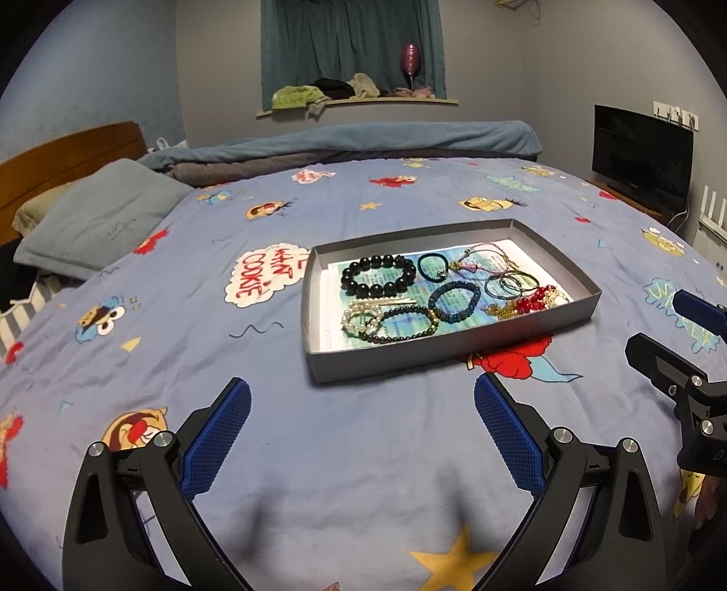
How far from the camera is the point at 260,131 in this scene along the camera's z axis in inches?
71.72

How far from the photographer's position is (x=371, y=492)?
0.142m

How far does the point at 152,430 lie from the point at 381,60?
3.061 meters

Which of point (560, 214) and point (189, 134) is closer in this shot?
point (560, 214)

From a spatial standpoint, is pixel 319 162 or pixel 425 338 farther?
pixel 319 162

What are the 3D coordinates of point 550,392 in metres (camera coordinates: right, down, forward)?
(0.146, 0.072, 0.174)

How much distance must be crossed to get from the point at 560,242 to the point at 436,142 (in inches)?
32.83

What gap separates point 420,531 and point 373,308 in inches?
8.33

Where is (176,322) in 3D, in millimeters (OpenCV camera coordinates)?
(-230, 28, 290)

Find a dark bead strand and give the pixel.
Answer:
[405,325]

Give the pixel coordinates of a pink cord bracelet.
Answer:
[484, 262]

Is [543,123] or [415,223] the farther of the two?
[543,123]

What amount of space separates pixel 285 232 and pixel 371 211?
0.175 meters

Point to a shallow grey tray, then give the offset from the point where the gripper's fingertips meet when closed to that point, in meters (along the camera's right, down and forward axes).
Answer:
(455,353), offset (0.075, 0.008, 0.086)

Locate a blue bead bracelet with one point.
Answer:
[455, 303]

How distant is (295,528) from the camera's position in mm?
121

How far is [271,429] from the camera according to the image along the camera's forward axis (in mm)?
185

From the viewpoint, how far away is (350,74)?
1997mm

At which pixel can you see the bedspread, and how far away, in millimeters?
[364, 455], 164 millimeters

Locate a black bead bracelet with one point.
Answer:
[380,278]

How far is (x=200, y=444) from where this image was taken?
0.062 metres

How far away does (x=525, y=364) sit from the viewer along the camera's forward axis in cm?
20.1

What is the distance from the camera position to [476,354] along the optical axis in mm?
223
